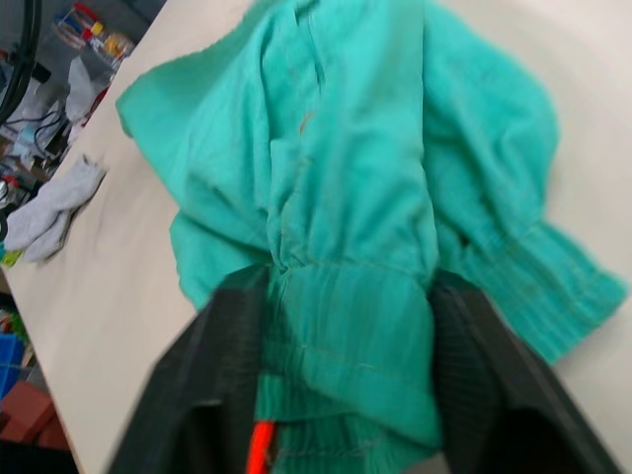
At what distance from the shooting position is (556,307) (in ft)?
0.274

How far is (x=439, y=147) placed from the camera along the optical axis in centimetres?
10.7

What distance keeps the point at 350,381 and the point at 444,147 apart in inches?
2.67

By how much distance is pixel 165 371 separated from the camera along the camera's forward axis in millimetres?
67

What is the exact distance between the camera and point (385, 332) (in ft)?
0.247

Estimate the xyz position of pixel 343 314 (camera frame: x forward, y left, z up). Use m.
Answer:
(0.079, -0.006, -0.017)

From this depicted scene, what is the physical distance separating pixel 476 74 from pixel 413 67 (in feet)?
0.063

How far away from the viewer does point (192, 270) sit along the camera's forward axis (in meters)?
0.121

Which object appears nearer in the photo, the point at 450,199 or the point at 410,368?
the point at 410,368

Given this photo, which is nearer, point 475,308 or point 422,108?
point 475,308

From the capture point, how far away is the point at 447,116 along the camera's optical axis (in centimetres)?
10.6

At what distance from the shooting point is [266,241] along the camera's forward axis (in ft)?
0.348

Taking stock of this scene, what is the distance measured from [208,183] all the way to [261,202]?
0.076 feet

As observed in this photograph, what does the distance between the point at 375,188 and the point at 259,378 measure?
0.048 meters

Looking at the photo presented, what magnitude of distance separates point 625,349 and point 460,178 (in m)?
0.052

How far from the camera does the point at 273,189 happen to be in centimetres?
10.1

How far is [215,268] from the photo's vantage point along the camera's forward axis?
0.375ft

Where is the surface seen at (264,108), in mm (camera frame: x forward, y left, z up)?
(121, 16, 39)

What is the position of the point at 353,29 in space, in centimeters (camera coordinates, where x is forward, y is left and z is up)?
(11.9, -1.2, 6.3)

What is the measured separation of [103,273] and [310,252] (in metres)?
0.286
